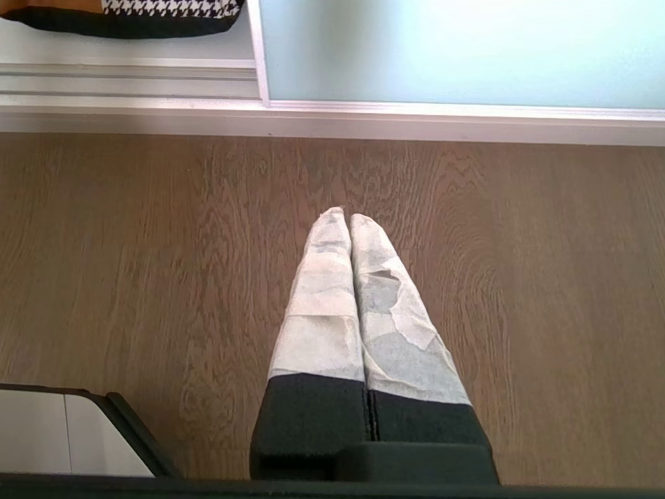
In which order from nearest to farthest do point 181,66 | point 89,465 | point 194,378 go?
point 89,465 < point 194,378 < point 181,66

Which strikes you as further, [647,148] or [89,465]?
[647,148]

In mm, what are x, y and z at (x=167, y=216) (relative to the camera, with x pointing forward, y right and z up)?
(772, -292, 58)

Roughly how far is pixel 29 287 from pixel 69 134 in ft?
0.985

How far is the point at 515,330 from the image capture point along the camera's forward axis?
0.759 metres

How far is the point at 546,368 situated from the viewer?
0.746 m

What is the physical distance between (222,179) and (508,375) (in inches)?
23.29

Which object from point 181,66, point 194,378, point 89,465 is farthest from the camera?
point 181,66

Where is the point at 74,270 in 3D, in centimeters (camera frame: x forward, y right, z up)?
(72.6, -43.6, -3.6)

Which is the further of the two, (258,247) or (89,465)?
(258,247)

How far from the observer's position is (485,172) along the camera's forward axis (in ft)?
2.775

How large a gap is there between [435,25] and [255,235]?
1.390ft

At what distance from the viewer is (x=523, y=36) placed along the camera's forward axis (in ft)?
2.132

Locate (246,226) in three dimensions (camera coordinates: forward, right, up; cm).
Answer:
(77.7, -15.1, 4.0)

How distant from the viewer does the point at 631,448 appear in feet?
2.370

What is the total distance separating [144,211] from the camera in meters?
0.772

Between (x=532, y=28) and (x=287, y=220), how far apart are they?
0.465m

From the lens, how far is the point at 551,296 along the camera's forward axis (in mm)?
783

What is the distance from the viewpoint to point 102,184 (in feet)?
2.568

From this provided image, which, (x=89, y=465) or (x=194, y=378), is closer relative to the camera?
(x=89, y=465)

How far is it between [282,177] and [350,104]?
17.6cm

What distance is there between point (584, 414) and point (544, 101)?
52.0cm

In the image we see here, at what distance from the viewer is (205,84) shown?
30.94 inches
